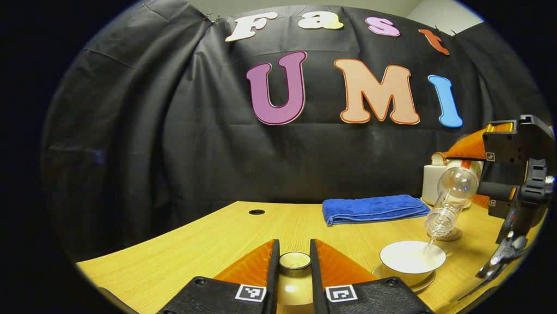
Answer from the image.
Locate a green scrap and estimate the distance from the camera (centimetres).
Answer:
This image doesn't seem to have a green scrap in it.
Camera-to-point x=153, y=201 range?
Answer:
It's about 47.9cm away.
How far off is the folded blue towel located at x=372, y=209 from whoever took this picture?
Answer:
It's about 46.5cm away.
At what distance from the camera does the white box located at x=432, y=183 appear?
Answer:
Looks like 42.9cm.
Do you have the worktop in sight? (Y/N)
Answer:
Y
